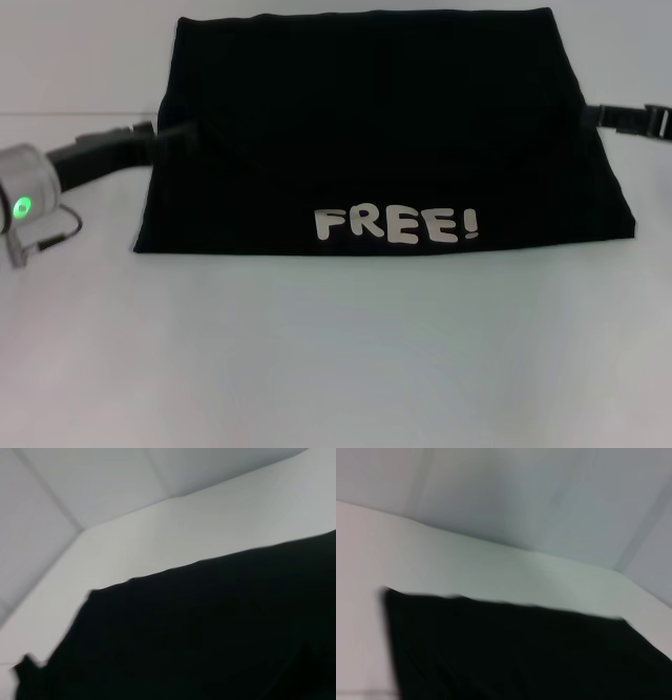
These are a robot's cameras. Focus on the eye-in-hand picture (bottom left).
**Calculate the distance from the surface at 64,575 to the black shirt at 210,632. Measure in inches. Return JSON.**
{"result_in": 23}

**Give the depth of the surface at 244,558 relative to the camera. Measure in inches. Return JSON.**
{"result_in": 21}

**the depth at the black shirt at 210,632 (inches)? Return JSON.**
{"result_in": 17}

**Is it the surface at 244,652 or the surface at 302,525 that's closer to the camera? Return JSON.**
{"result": "surface at 244,652"}

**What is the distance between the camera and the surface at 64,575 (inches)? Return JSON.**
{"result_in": 35}

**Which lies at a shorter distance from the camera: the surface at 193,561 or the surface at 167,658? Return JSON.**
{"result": "surface at 167,658"}

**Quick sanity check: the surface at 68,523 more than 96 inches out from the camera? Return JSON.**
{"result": false}

